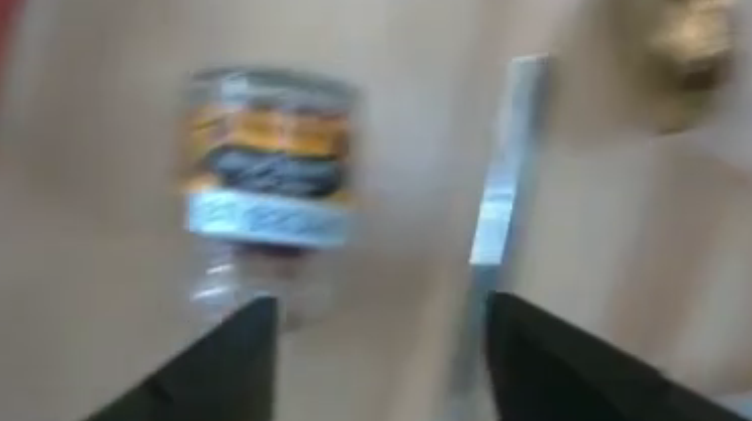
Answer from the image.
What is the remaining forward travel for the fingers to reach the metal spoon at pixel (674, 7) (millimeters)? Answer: 70 millimeters
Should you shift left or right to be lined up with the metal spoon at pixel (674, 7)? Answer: right
